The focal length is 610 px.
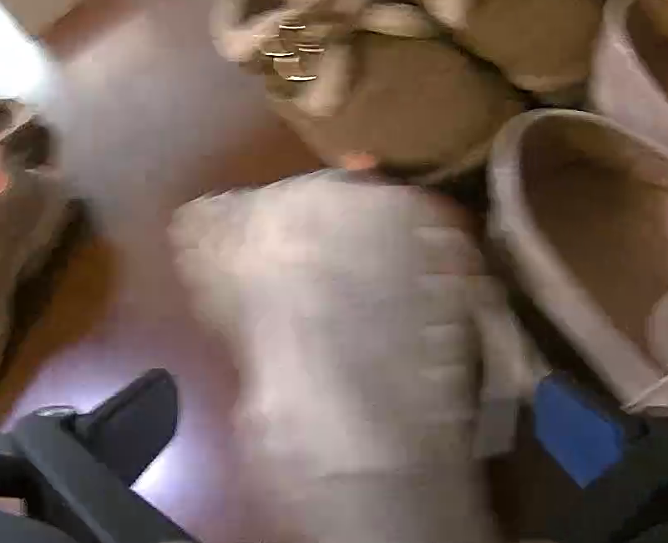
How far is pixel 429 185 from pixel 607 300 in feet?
0.397

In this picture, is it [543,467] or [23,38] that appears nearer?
[543,467]

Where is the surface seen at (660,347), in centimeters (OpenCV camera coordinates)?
(11.6, 2.9, 20.1)

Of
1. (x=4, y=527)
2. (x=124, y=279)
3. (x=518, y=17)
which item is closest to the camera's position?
(x=4, y=527)

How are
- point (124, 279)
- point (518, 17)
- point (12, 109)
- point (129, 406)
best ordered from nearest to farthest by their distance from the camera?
point (129, 406) < point (518, 17) < point (124, 279) < point (12, 109)

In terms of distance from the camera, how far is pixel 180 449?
0.354m

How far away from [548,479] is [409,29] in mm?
255

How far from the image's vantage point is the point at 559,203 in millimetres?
254

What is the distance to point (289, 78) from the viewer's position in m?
0.353

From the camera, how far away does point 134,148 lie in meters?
0.533

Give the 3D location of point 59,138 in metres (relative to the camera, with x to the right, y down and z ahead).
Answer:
(-0.292, -0.137, 0.608)

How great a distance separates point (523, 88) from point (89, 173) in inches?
15.65

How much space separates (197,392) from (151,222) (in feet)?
0.517

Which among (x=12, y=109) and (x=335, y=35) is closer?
(x=335, y=35)

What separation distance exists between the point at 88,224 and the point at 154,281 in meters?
0.117

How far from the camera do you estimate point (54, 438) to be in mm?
83

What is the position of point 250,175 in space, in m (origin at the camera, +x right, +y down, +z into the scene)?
(-0.061, -0.069, 0.449)

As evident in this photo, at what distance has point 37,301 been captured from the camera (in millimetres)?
484

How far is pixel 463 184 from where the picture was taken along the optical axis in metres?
0.326

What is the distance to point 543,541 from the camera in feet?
0.198

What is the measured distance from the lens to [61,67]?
71.0cm

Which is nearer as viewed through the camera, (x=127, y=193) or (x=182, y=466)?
(x=182, y=466)
